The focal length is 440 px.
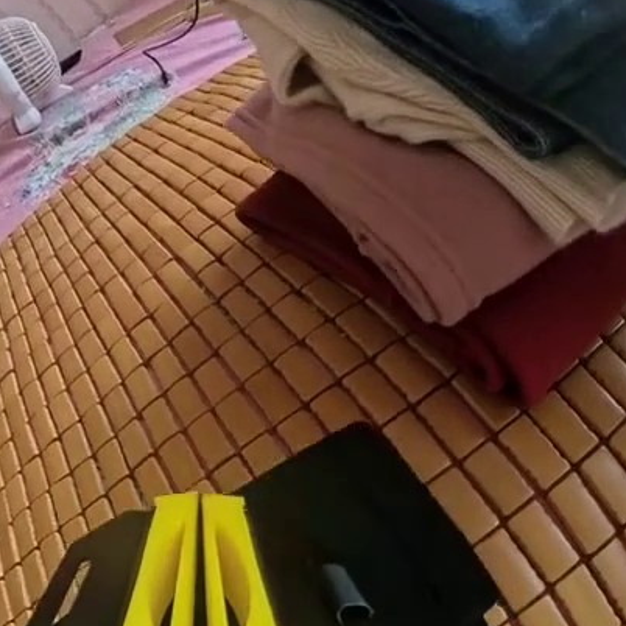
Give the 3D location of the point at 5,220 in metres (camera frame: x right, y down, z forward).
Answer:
(-0.459, -0.187, 0.600)

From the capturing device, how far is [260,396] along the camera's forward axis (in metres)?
0.276

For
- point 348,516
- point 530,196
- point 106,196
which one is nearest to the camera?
point 530,196

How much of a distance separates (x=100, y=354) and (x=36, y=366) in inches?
3.35

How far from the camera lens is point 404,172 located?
20.3cm

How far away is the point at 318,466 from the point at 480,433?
0.093 metres

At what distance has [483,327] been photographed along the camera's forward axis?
0.684 feet

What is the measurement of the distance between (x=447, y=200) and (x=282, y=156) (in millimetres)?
107

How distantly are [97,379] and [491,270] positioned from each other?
296 mm

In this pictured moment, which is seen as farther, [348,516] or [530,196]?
[348,516]

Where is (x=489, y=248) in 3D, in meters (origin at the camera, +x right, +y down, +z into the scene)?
(0.075, -0.031, 0.190)

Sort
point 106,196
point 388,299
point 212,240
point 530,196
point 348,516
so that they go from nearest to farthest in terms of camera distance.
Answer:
point 530,196 → point 348,516 → point 388,299 → point 212,240 → point 106,196

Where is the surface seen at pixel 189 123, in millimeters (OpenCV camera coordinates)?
(-138, -247, 542)

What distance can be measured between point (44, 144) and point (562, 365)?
860mm

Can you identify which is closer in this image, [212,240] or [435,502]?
[435,502]

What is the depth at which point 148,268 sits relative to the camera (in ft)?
1.296

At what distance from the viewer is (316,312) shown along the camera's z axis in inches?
12.06

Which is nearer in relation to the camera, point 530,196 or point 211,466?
point 530,196

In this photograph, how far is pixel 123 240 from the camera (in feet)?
1.429

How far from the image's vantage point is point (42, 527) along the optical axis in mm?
256

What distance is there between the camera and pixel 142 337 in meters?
0.342

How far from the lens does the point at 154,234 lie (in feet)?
1.388

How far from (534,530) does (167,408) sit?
0.797ft
